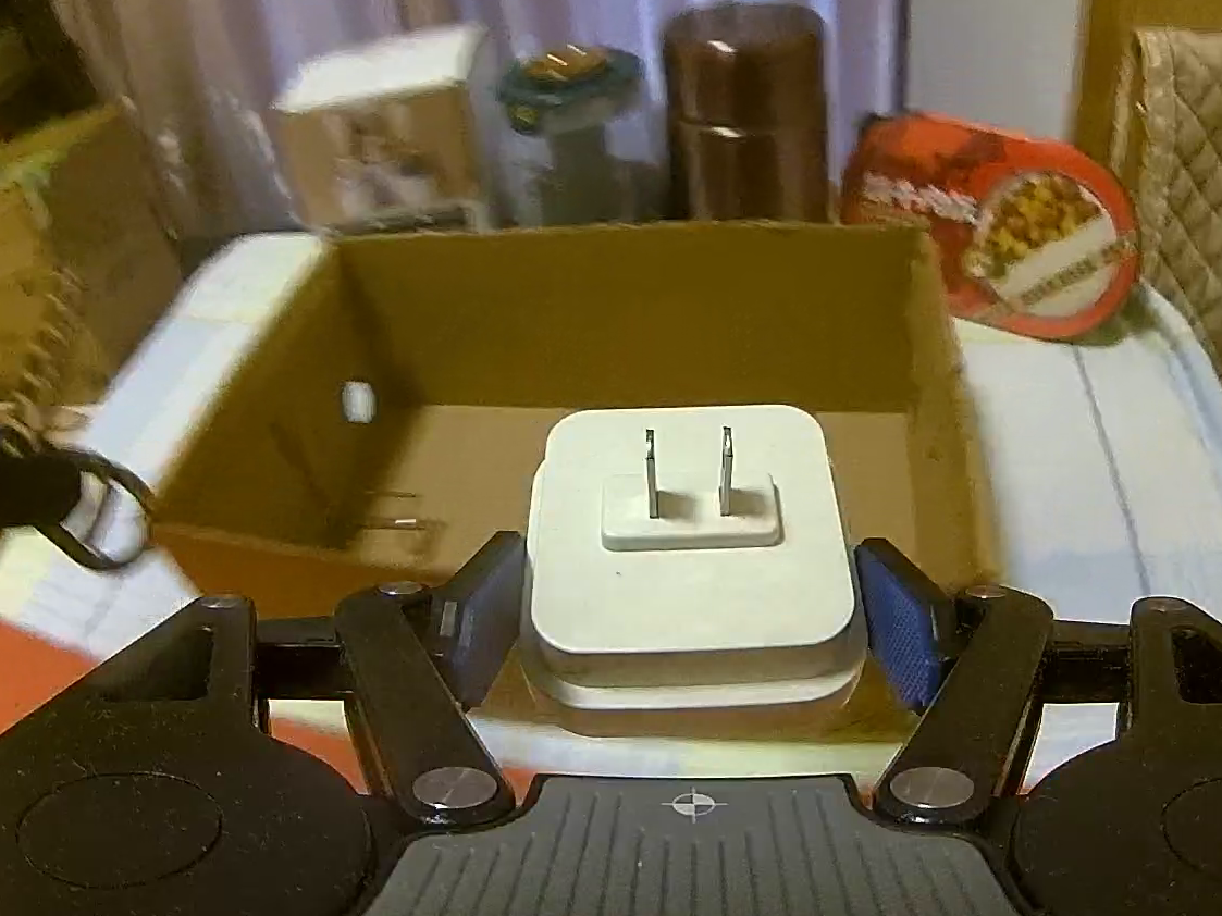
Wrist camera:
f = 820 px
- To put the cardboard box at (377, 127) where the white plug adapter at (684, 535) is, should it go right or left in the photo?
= right
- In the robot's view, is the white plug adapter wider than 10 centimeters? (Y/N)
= N
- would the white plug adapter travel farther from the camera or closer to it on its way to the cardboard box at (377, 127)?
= farther
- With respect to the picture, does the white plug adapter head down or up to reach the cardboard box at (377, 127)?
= up
